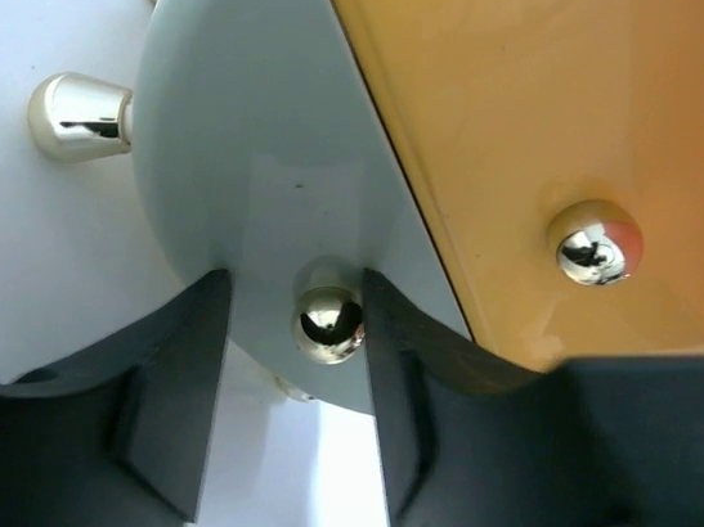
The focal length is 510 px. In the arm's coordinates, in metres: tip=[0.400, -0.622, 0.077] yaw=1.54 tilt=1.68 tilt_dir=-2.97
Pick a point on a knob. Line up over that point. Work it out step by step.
Knob: pixel (596, 241)
Spot straight below the gripper: (291, 281)
Error right in the image ≈ 0.017 m
Error up in the image ≈ -0.009 m (as if seen from straight overhead; perspective puts the point's pixel above the landing spot)
Image right, in the arm's axes = (cos(yaw), sin(yaw)) = (cos(1.54), sin(1.54)) = (0.031, 1.000)
Image up, in the arm's axes = (-sin(yaw), cos(yaw)) = (-1.000, 0.031)
Move = error right × image right + error up × image up = 0.017 × (0.031, 1.000) + (-0.009) × (-1.000, 0.031) = (0.010, 0.017) m
New position = tip + move = (0.400, -0.622) + (0.010, 0.017) = (0.410, -0.605) m
Distance to move = √(0.010² + 0.017²) = 0.01972 m
Already lined up (within 0.02 m)? 0.01972 < 0.02, so yes
